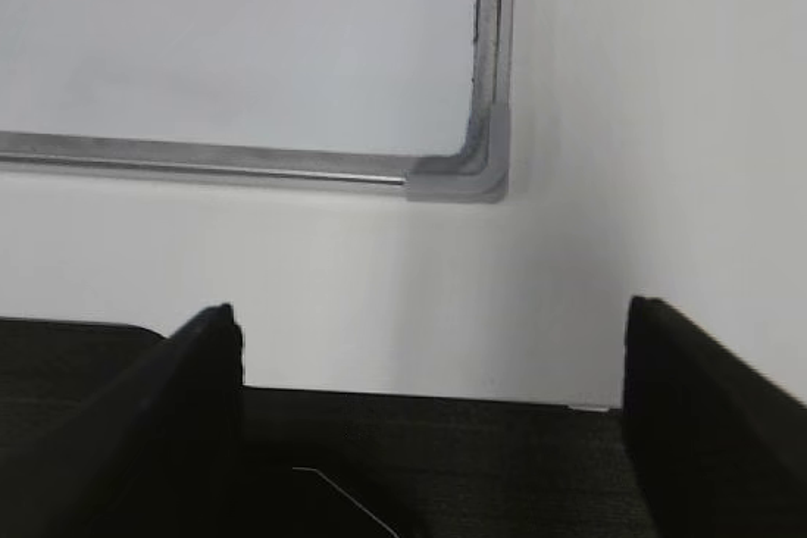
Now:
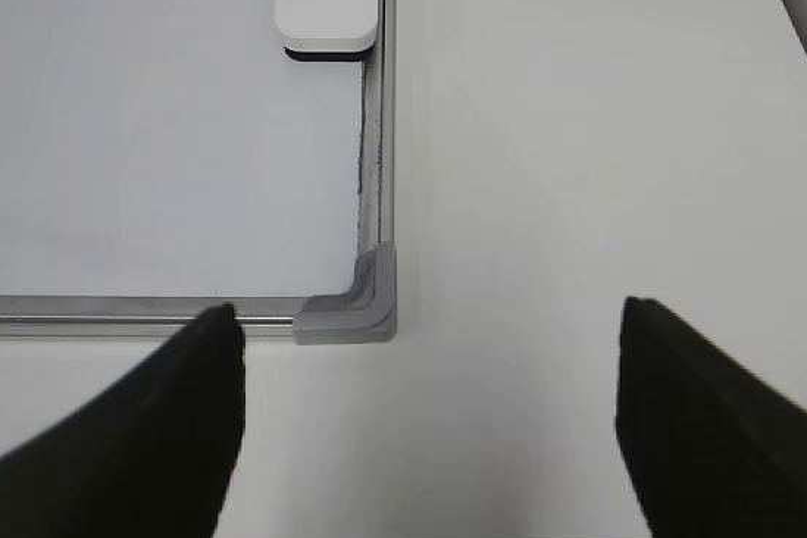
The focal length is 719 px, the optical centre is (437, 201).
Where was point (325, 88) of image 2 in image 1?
out of view
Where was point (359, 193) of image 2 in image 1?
[474, 42]
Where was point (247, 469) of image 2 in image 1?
[360, 319]
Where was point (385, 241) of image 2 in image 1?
[500, 101]
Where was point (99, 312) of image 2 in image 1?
[218, 160]
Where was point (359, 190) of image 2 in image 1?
[474, 39]
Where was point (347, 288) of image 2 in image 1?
[459, 150]
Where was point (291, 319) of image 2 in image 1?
[401, 180]
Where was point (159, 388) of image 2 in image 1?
on the gripper
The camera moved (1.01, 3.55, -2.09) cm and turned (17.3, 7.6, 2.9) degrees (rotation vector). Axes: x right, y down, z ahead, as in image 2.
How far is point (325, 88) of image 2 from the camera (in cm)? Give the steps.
In image 1: out of view, so can't triangulate
Depth ≈ 42.5 cm
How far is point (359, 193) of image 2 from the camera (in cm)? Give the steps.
In image 1: (474, 42)
Lens distortion: small
Without the rotation = (474, 42) rotated by (-17.3, -7.6, -2.9) degrees = (376, 263)
Parallax in y = 263 − 193 = 70 px
Pixels from centre = 263 − 201 = 62 px
Depth = (focal length × move down − pixels from centre × move ahead) ÷ parallax = (719 × 3.55 − 62 × (-2.09)) ÷ 70 = (2552.45 − (-129.58)) ÷ 70 = 2682.03 ÷ 70 = 38.3 cm
